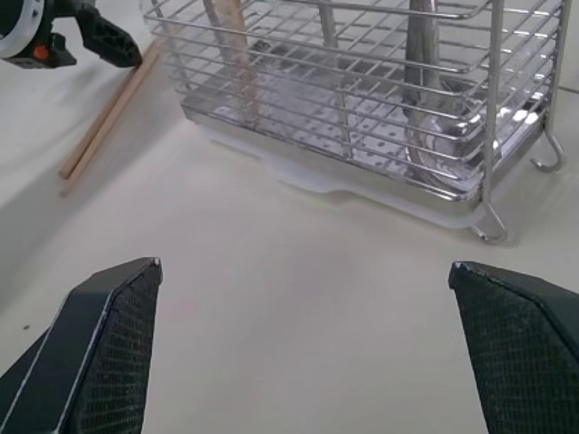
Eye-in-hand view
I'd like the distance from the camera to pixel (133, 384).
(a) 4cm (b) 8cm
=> b
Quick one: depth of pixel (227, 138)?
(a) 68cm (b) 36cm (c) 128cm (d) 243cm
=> b
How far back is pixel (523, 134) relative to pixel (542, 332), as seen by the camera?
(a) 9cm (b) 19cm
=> b
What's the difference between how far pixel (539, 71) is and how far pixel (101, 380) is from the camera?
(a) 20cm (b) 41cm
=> a
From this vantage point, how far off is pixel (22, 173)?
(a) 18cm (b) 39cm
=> b
